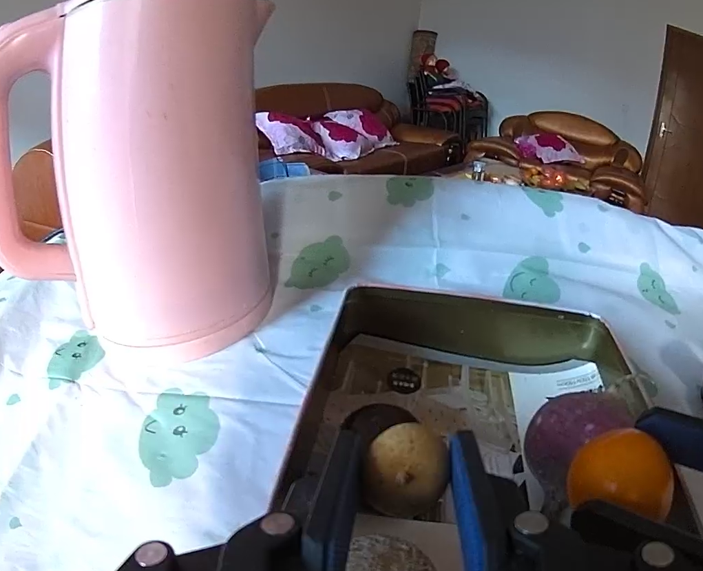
Report the depth value at the surface at column 292, row 82. (in feet) Answer in a sentence.
=> The distance between the lens and the surface at column 292, row 82 is 9.7 feet.
Which of the surface at column 696, row 119 and the surface at column 51, row 319 is at the front, depth-wise? Answer in a sentence.
=> Of the surface at column 696, row 119 and the surface at column 51, row 319, the shallower in depth is the surface at column 51, row 319.
What is the depth value of the surface at column 360, row 225? (in feet) Answer in a sentence.
=> The surface at column 360, row 225 has a depth from the camera of 1.2 feet.
Estimate the camera's range to the surface at column 109, row 186. (in feet) Answer in a sentence.
=> The surface at column 109, row 186 sits 0.6 feet from the camera.
Can you tell how far the surface at column 411, row 16 is from the camera? (in feet) Answer in a sentence.
=> The surface at column 411, row 16 sits 12.6 feet from the camera.
The surface at column 662, row 58 is how far from the camera? (in feet) Answer in a sentence.
=> The surface at column 662, row 58 sits 9.1 feet from the camera.
